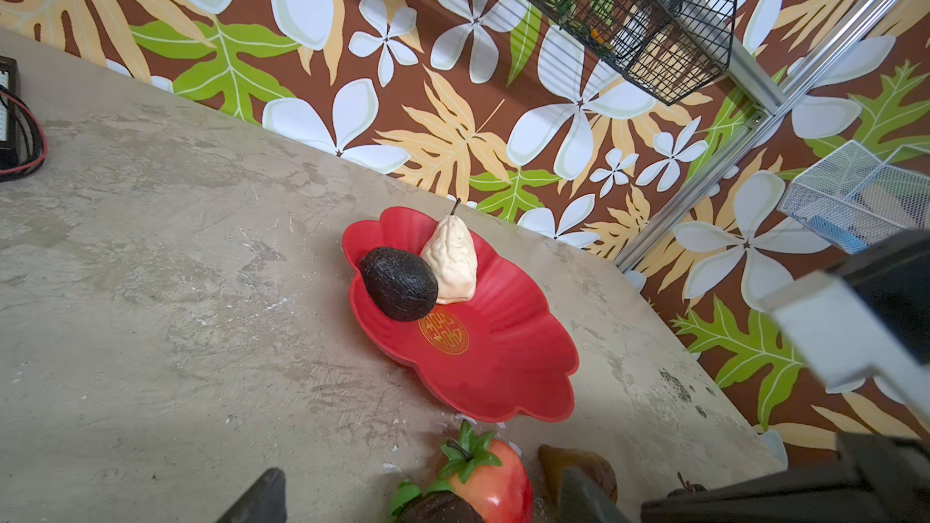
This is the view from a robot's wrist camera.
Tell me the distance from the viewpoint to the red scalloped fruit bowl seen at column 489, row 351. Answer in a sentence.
The camera is separated from the red scalloped fruit bowl by 38 centimetres.
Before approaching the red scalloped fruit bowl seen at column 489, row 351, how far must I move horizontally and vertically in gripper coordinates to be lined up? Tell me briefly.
Shift 8 centimetres right and 14 centimetres down.
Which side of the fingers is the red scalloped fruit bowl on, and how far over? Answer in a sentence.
Centering the tool tip on the red scalloped fruit bowl calls for a sideways translation of 8 centimetres right.
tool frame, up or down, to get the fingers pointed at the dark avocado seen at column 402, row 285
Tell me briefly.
You'd move down.
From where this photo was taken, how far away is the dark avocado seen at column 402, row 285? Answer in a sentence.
The dark avocado seen at column 402, row 285 sits 31 centimetres from the camera.
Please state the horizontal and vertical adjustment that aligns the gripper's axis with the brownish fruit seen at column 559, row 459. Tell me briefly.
Shift 11 centimetres right and 16 centimetres down.
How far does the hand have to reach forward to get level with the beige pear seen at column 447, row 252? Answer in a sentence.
The approach depth from the fingertips to the beige pear seen at column 447, row 252 is about 27 centimetres.
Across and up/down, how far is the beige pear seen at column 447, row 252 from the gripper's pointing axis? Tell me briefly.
Move the gripper 3 centimetres right and 4 centimetres down.
